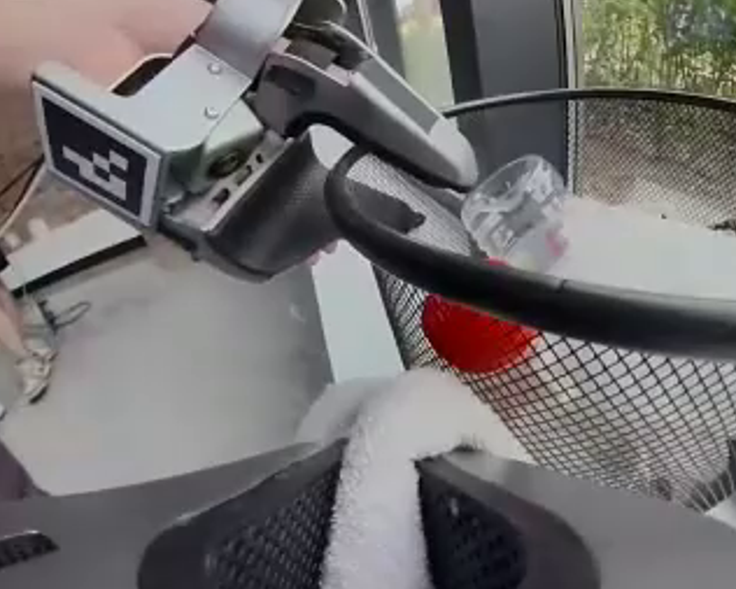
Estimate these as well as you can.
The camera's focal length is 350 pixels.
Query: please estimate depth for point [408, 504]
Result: The camera is 8.6 centimeters from point [408, 504].
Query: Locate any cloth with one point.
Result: [383, 473]
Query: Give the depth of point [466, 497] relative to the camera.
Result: The depth is 7.3 centimeters.
